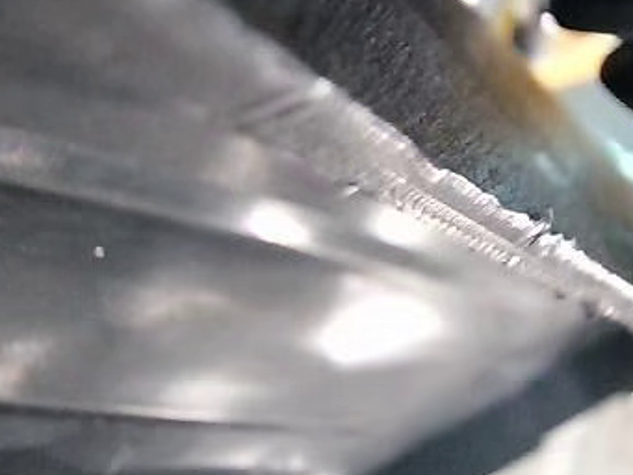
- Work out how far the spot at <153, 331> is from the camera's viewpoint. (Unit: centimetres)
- It's roughly 15.8 centimetres from the lens.
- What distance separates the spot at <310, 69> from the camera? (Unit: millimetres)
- The spot at <310, 69> sits about 78 millimetres away.
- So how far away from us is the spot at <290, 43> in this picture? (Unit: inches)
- 3.0 inches or so.
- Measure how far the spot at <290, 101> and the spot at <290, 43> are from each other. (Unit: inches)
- 0.3 inches
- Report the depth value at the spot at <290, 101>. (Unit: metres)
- It's 0.081 metres away.
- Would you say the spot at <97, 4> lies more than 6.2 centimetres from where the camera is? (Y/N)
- Y.
